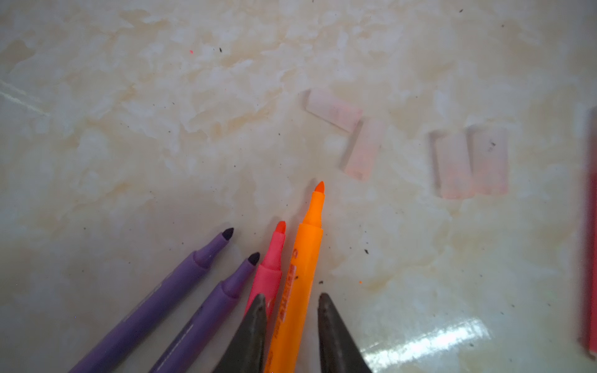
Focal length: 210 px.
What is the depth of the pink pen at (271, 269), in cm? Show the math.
True span: about 1.4 cm
Opposite edges: (258, 266), (281, 272)
Span in pixels = sqrt((281 - 258)^2 + (272 - 266)^2) = 24 px
Depth = focal length * true span / span in pixels = 210 * 1.4 / 24 = 12.2 cm
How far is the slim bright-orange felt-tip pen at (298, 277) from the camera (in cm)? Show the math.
True span: about 1.5 cm
Opposite edges: (286, 275), (312, 281)
Span in pixels = sqrt((312 - 286)^2 + (281 - 275)^2) = 27 px
Depth = focal length * true span / span in pixels = 210 * 1.5 / 27 = 11.7 cm
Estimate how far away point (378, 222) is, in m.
0.130
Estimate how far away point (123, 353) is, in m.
0.120
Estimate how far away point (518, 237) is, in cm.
12.2
